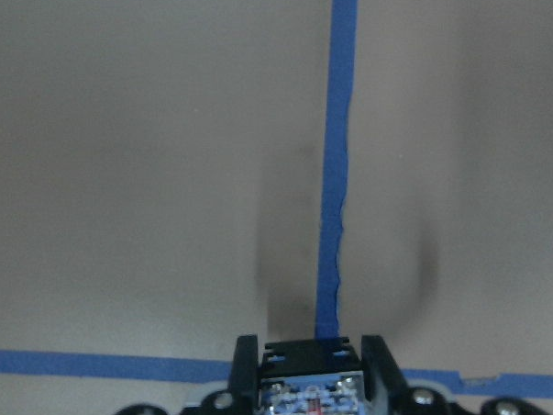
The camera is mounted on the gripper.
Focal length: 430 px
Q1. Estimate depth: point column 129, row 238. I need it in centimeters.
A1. 17.2 cm

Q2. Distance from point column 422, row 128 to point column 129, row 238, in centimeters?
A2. 12.4 cm

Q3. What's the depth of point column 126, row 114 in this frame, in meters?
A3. 0.169 m

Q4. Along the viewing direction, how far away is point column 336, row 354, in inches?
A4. 5.7 in

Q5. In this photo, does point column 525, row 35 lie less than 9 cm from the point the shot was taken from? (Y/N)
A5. N

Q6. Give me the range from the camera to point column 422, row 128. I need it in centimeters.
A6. 16.6 cm

